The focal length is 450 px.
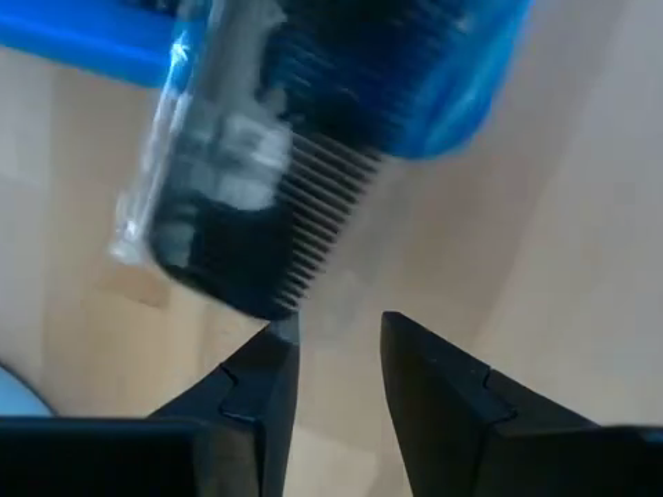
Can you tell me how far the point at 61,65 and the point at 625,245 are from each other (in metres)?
0.160

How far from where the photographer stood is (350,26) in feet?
0.255

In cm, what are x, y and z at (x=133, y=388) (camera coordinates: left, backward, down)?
(7.1, -15.4, 5.0)

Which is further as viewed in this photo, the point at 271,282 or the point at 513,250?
the point at 513,250

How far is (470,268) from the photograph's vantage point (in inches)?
4.82

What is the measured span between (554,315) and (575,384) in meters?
0.021

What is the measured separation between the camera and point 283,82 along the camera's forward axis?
80 mm

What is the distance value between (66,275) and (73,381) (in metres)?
0.043

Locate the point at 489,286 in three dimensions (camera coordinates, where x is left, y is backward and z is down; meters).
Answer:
(-0.042, -0.123, 0.010)

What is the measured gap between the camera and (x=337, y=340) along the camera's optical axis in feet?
0.442

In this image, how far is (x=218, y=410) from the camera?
0.059 metres

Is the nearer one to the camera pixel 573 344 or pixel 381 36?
pixel 381 36

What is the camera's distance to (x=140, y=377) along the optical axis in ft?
0.497

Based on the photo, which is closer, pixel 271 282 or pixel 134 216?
pixel 271 282

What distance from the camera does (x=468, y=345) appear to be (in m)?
0.129

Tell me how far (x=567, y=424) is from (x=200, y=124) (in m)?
0.074

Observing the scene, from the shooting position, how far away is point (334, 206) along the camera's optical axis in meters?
0.091

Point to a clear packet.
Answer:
[231, 209]
